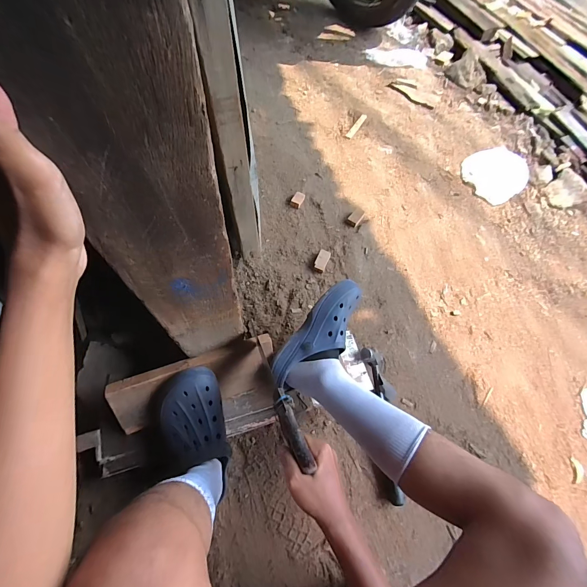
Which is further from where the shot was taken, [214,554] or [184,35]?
[214,554]

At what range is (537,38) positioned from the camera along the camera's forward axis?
1.44 metres

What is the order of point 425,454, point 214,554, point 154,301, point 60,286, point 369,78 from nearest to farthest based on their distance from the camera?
1. point 60,286
2. point 154,301
3. point 425,454
4. point 214,554
5. point 369,78

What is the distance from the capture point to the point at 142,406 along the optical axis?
583 mm

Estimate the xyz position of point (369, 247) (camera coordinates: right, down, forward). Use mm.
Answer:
(226, -137, 963)

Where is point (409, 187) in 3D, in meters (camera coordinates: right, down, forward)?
(0.386, -0.355, 1.084)

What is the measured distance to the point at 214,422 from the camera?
1.875 feet

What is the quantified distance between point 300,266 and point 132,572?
0.78 m

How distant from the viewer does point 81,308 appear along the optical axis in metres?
0.72

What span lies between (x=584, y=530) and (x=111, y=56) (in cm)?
106.4

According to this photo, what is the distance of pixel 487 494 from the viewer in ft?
1.41

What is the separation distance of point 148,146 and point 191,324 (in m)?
0.31

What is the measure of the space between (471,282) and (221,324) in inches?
29.85

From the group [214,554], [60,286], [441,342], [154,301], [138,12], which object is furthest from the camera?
[441,342]

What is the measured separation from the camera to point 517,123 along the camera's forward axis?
1259 millimetres

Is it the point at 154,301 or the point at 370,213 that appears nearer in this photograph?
the point at 154,301

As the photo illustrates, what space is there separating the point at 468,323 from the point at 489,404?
0.690ft

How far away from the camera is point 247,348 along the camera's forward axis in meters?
0.64

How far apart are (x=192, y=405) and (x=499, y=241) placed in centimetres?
99.9

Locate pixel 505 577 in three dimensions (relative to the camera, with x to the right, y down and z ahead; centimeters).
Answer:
(25.4, 34.1, 39.0)

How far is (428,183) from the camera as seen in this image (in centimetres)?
108.9

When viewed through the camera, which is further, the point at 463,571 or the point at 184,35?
the point at 463,571

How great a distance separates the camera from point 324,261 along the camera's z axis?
3.036 feet
